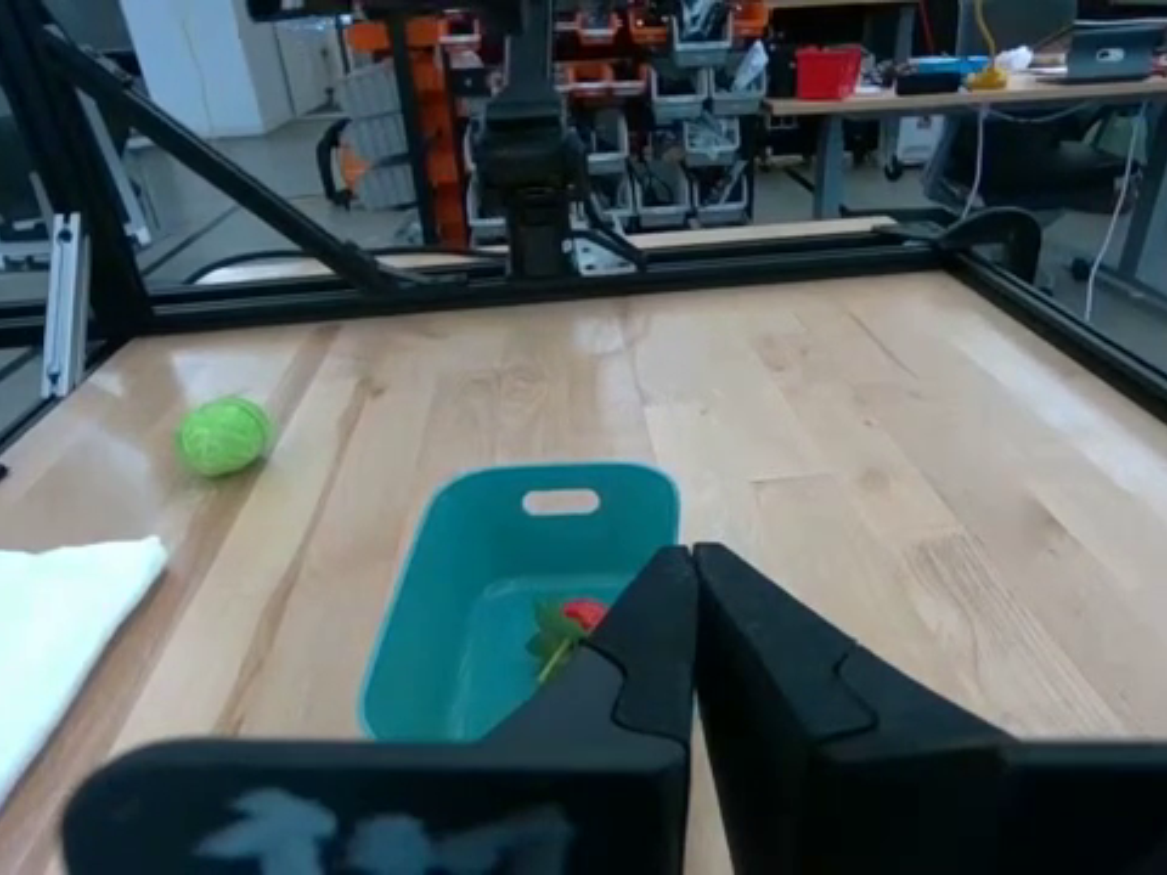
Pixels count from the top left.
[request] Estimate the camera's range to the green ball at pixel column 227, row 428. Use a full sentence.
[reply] From the lens, the green ball at pixel column 227, row 428 is about 0.458 meters away.
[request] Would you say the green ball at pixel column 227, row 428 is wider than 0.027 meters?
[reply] Yes
